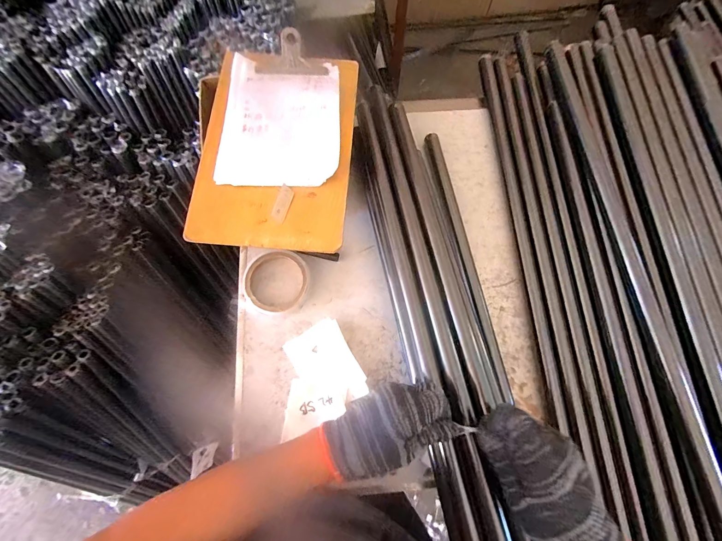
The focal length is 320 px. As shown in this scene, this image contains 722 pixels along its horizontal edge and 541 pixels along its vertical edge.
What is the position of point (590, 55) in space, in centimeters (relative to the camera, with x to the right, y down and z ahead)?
(39.2, -36.9, 54.7)

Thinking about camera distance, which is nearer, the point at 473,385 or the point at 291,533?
the point at 291,533

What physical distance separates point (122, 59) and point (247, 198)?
439 millimetres

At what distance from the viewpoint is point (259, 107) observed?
1.407ft

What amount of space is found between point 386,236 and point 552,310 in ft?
0.876

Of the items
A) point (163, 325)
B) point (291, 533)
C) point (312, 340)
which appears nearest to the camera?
point (291, 533)

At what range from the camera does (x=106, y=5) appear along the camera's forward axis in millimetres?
561

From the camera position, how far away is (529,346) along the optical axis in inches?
18.21

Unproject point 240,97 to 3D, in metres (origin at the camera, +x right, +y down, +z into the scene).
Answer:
(-0.162, -0.233, 0.430)

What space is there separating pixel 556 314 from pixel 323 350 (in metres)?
0.340

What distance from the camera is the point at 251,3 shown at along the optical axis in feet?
1.900

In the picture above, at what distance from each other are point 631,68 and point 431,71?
1137mm

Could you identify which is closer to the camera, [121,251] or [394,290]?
[394,290]

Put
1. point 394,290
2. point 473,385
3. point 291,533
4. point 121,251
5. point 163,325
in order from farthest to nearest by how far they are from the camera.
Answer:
point 163,325 > point 121,251 > point 394,290 > point 473,385 > point 291,533

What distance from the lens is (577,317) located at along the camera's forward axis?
457mm

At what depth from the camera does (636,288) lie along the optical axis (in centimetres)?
43.9

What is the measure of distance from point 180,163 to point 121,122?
0.485ft

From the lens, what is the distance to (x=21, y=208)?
57.9 centimetres

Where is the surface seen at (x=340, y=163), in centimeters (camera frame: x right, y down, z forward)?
(-2.6, -13.5, 40.4)

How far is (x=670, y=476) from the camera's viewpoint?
1.268ft

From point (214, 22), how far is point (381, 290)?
57.5cm

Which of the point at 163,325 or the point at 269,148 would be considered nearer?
the point at 269,148

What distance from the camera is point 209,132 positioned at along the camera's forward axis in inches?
16.45
